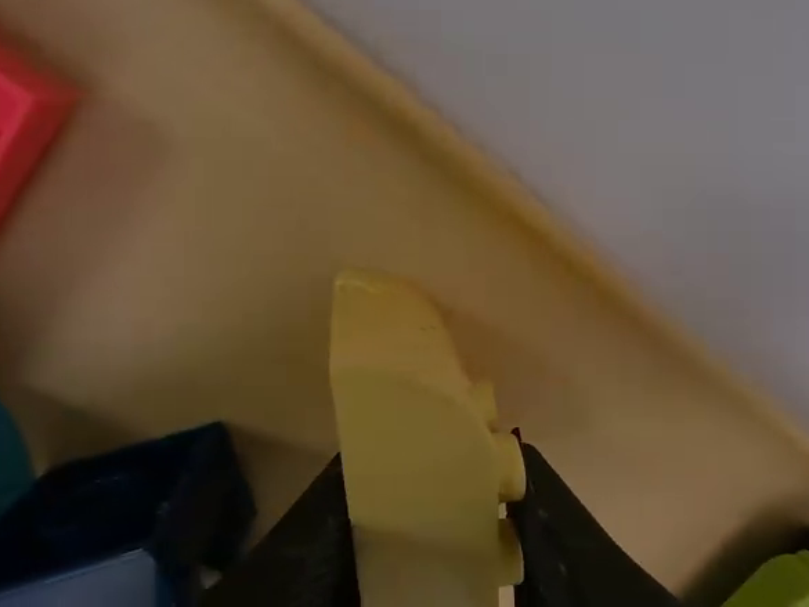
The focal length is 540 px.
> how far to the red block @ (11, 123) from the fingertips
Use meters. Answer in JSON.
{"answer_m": 0.080}
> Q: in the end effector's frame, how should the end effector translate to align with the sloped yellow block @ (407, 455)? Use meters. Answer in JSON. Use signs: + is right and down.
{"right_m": -0.004, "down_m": -0.021}
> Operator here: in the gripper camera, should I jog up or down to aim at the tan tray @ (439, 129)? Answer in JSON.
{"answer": "up"}
